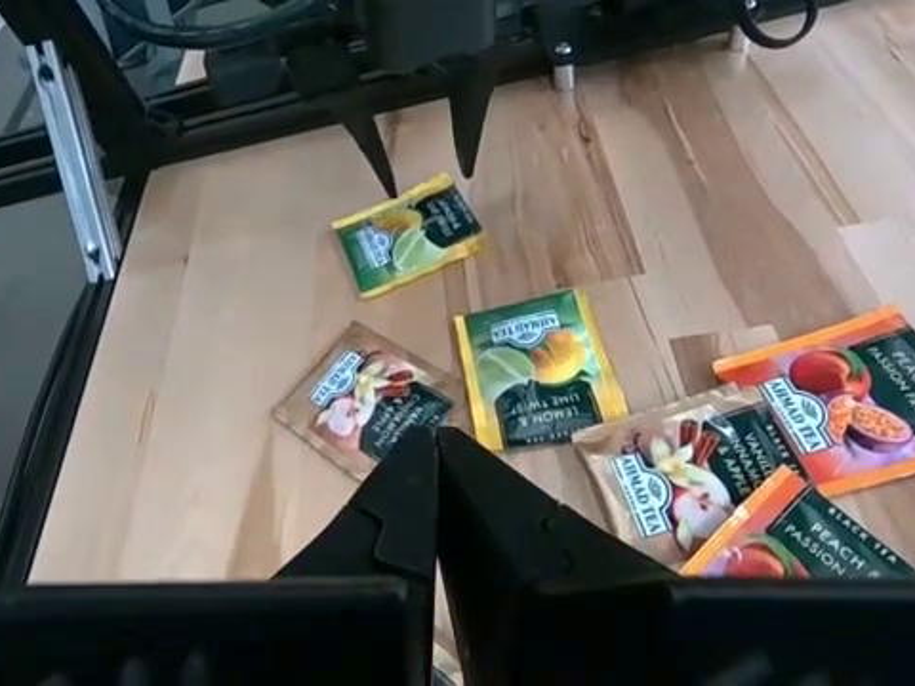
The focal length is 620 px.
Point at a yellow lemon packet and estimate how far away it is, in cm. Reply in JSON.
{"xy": [416, 231], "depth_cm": 35.3}
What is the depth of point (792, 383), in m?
0.250
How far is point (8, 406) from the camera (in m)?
1.527
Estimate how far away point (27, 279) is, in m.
1.798
